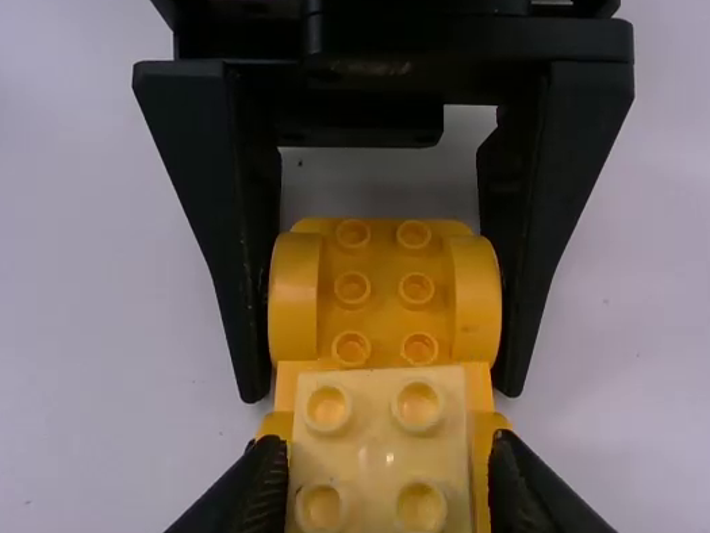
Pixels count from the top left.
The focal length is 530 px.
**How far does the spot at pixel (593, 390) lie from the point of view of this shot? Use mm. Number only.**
144

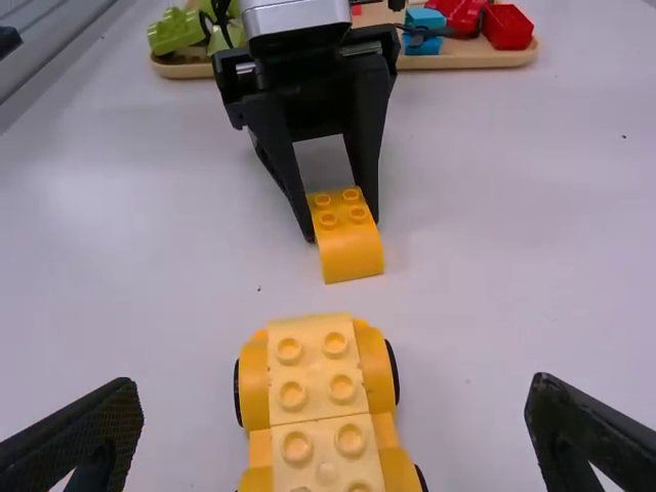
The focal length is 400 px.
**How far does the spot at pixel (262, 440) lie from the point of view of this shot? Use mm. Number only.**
137

